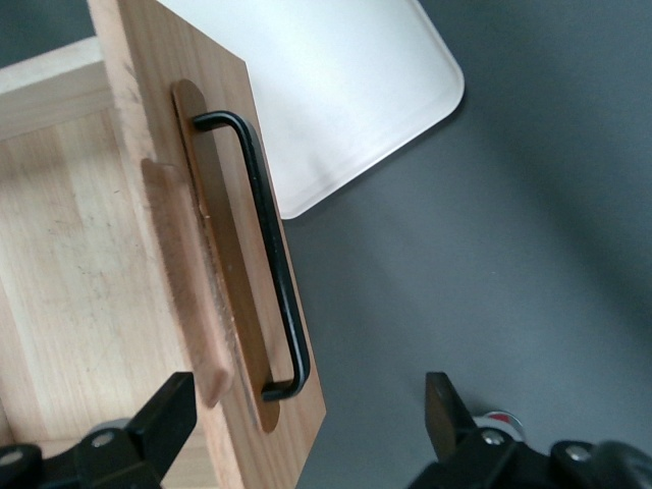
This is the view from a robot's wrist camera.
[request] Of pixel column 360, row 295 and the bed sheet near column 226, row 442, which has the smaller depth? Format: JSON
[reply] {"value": null}
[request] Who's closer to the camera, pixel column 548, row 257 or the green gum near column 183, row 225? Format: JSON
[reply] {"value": null}
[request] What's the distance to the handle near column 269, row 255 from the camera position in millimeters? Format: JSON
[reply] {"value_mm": 212}
